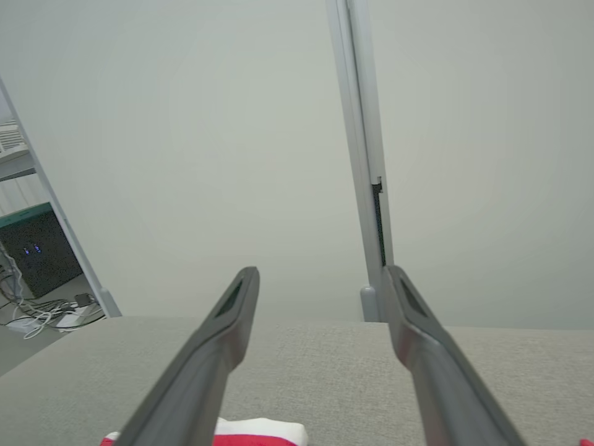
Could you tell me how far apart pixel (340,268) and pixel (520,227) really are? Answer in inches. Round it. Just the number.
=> 15
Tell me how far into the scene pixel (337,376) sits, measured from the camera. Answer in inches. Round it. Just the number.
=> 13
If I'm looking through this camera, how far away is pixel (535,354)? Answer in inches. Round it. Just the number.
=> 12
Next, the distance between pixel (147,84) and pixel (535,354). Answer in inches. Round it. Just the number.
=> 33
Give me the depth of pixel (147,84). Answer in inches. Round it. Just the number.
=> 27
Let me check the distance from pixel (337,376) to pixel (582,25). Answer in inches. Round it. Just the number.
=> 24
